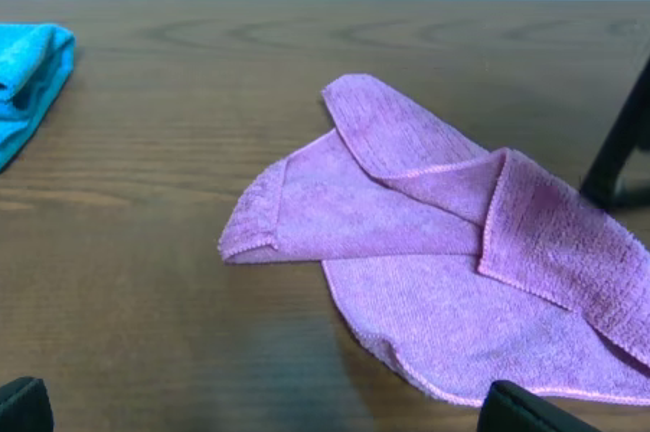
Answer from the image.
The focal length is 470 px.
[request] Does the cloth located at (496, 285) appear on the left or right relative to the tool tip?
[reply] right
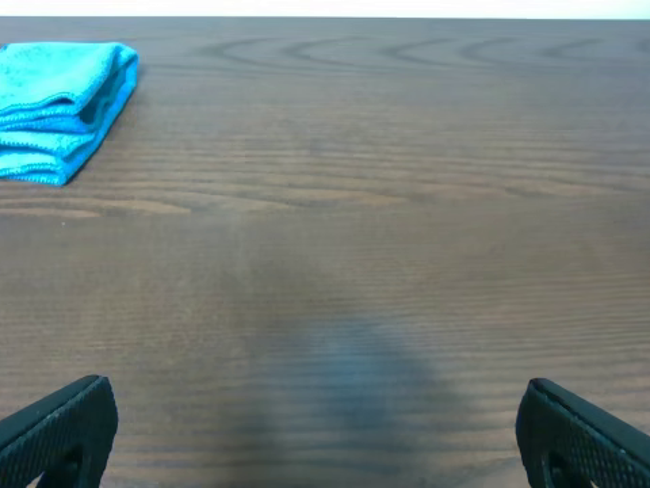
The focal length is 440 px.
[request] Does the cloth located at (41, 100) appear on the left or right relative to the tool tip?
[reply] left
